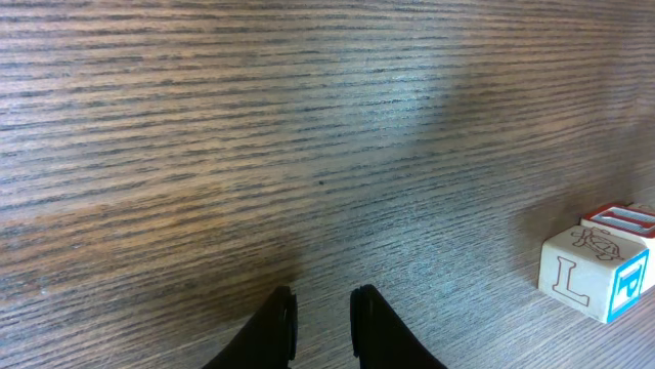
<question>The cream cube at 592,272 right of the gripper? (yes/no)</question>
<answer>Yes.</answer>
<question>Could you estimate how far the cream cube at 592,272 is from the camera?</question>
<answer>Close to 14.5 centimetres.</answer>
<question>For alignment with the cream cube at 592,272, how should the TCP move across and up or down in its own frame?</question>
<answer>The gripper should go 11.7 centimetres to the right and 2.6 centimetres down.</answer>
